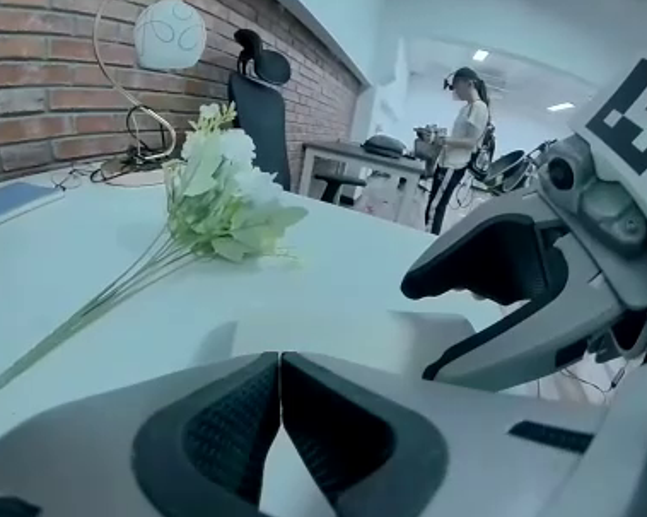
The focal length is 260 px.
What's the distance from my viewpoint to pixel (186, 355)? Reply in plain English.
I'd say 14.3cm.

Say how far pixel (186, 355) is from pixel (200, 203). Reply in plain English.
I'd say 13.7cm.

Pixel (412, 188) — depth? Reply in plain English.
I'd estimate 160.8cm.

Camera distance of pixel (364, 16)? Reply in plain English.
Roughly 156.4cm from the viewpoint.

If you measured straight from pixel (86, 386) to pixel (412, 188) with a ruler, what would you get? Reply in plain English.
About 174.0cm, straight-line.

